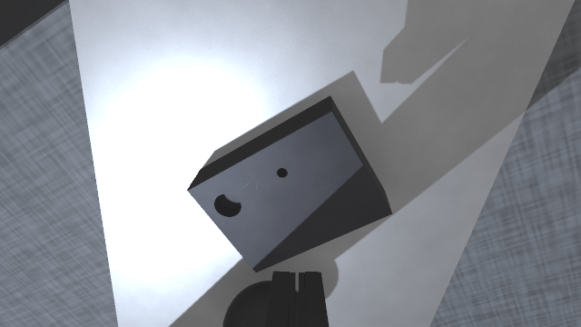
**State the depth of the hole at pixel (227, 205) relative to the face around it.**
1.0 centimetres.

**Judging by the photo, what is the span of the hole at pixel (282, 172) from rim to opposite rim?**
0.6 centimetres.

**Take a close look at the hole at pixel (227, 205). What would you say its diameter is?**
1.7 centimetres.

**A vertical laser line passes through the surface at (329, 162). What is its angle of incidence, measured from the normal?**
0°.

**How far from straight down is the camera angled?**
27°.

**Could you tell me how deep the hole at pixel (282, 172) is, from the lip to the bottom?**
0.9 centimetres.

